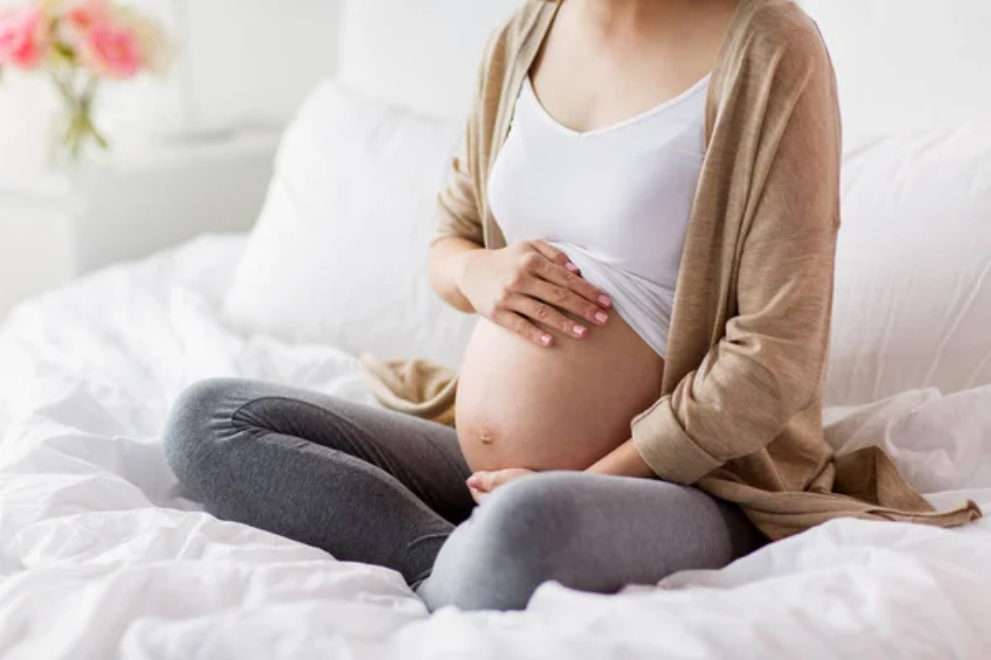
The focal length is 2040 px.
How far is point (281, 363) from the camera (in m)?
2.728
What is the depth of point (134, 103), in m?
3.800
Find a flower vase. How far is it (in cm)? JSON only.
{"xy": [76, 132], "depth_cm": 342.7}
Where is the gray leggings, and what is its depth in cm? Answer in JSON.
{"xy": [433, 504], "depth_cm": 228.6}
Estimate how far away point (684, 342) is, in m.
2.085
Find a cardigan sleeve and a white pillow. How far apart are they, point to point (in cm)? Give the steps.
Cardigan sleeve: pixel (765, 299), depth ≈ 202.1 cm
White pillow: pixel (350, 235), depth ≈ 288.8 cm
Difference across the image ≈ 48.4 cm
Depth difference = 288.8 − 202.1 = 86.7 cm
Distance = √(difference across the image² + depth difference²) = √(48.4² + 86.7²) = 99.3 cm
